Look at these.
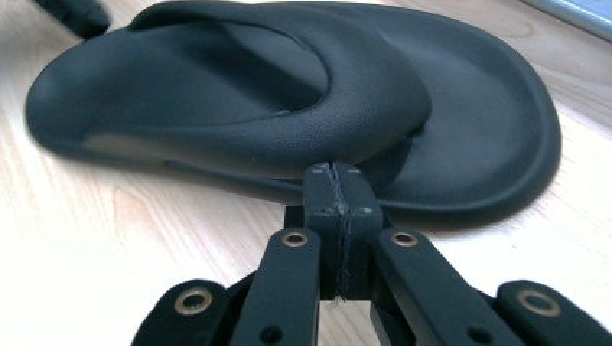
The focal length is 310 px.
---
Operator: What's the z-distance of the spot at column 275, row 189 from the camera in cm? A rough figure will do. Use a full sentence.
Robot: The distance from the camera to the spot at column 275, row 189 is 15 cm.
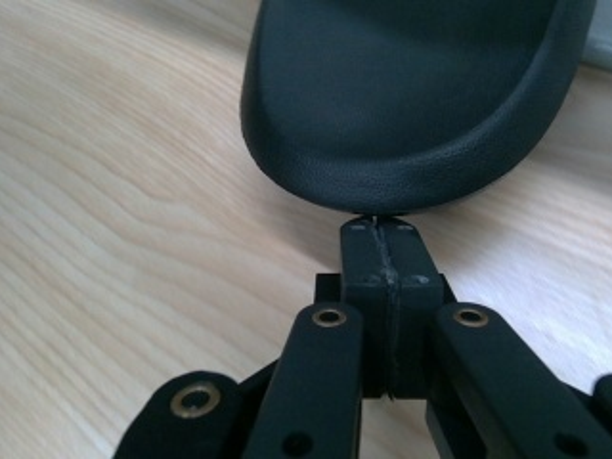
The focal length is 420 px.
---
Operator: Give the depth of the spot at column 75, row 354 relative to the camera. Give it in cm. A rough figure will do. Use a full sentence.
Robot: In camera coordinates, the spot at column 75, row 354 has a depth of 15 cm.
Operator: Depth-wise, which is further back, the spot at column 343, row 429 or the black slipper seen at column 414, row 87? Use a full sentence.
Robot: When the spot at column 343, row 429 and the black slipper seen at column 414, row 87 are compared by camera distance, the farther is the black slipper seen at column 414, row 87.
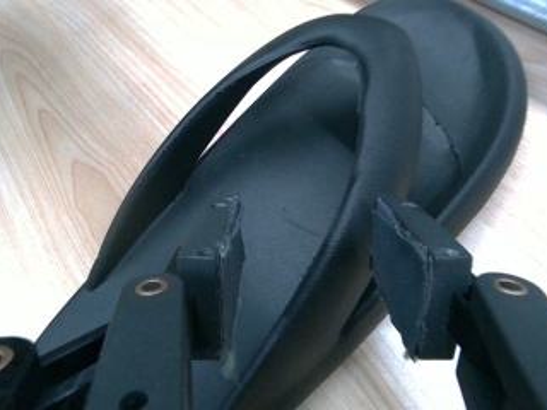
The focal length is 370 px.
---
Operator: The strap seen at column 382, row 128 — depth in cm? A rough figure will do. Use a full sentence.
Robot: The image puts the strap seen at column 382, row 128 at a depth of 11 cm.
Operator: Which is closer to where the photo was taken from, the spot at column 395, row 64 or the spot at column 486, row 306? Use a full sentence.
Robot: Of the spot at column 395, row 64 and the spot at column 486, row 306, the one in front from the camera's view is the spot at column 486, row 306.
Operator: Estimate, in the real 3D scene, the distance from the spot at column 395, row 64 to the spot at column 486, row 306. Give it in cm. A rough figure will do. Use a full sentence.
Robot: Going straight from the spot at column 395, row 64 to the spot at column 486, row 306 covers 9 cm.
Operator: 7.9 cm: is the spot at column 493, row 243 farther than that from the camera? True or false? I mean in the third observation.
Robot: true
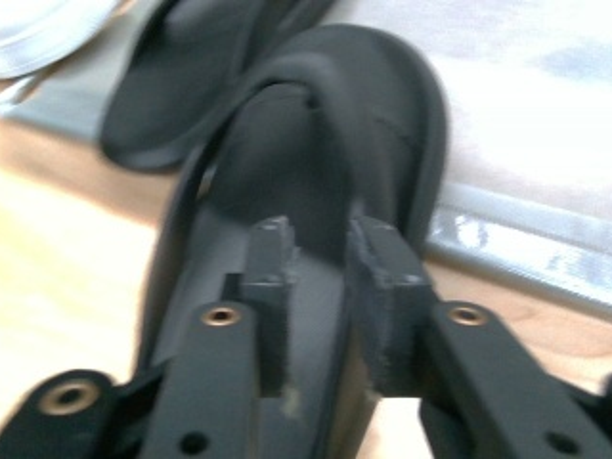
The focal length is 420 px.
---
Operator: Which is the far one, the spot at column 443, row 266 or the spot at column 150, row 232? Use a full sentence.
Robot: Comparing how far the spot at column 443, row 266 and the spot at column 150, row 232 are from the camera, the farther is the spot at column 150, row 232.
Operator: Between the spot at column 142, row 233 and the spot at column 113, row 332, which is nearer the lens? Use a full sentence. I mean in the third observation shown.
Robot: Weighing the spot at column 113, row 332 against the spot at column 142, row 233 for camera distance, the nearer is the spot at column 113, row 332.
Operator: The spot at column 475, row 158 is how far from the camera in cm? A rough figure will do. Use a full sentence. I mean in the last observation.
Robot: The spot at column 475, row 158 is at a depth of 23 cm.
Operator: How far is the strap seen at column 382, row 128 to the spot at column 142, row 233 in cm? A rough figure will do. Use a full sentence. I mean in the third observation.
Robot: Measured point to point, the strap seen at column 382, row 128 and the spot at column 142, row 233 are 12 cm apart.
